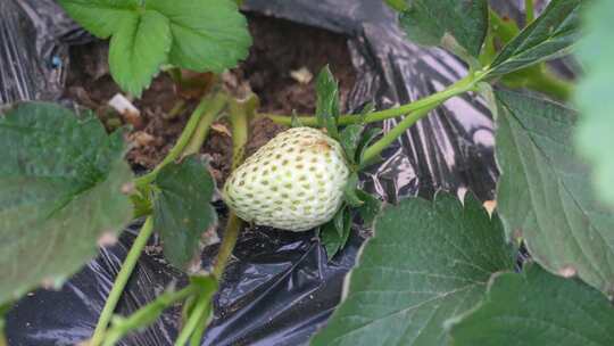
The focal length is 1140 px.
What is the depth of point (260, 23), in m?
0.408
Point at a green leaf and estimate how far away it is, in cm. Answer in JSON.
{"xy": [183, 208], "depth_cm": 30.1}
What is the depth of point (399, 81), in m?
0.387
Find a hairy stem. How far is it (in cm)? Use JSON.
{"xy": [386, 113], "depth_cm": 32.3}
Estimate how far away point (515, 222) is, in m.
0.285
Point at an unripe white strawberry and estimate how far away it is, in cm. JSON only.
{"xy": [290, 181], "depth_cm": 31.1}
